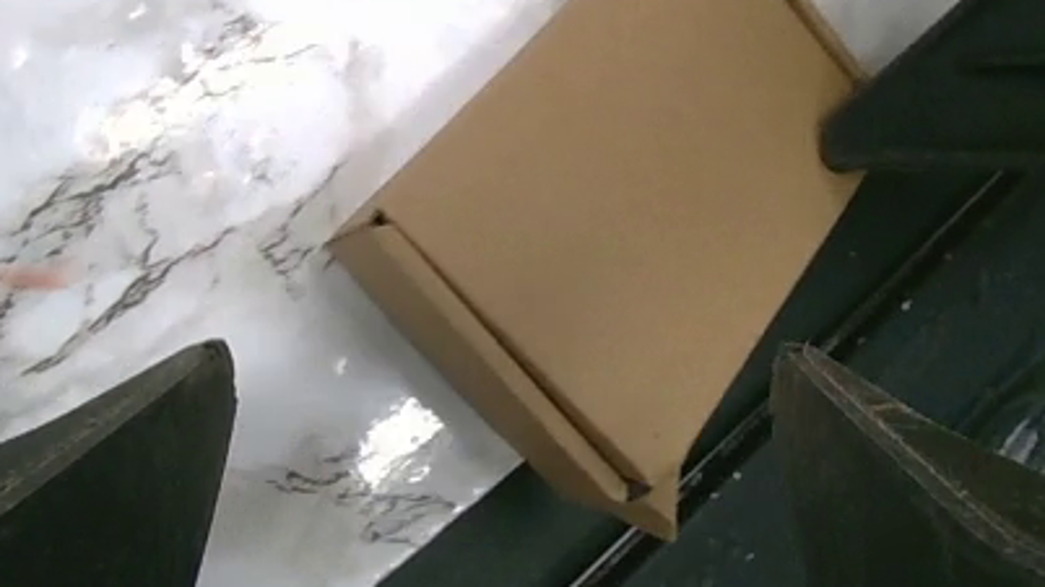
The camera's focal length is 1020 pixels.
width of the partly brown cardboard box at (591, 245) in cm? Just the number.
8.4
